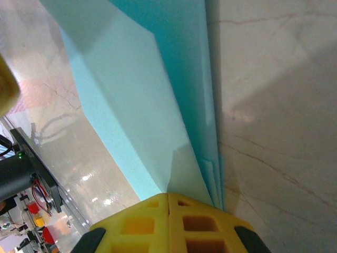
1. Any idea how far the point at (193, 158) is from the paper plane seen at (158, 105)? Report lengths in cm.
2.2 centimeters
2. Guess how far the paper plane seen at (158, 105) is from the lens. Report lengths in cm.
7.5 centimeters
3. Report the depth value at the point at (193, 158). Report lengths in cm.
7.2 centimeters
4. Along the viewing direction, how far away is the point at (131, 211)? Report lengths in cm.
7.4 centimeters
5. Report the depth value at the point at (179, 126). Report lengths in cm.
7.1 centimeters
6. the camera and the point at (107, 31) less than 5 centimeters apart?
no
